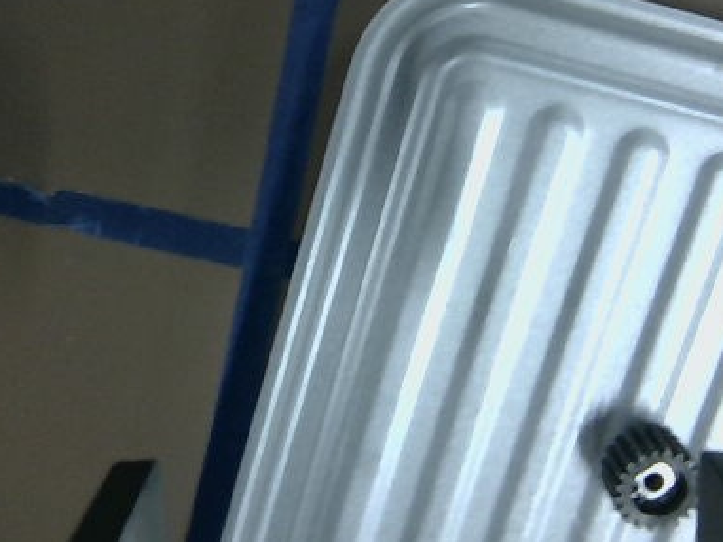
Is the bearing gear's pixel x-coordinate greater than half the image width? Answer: Yes
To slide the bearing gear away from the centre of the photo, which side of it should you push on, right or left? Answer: Left
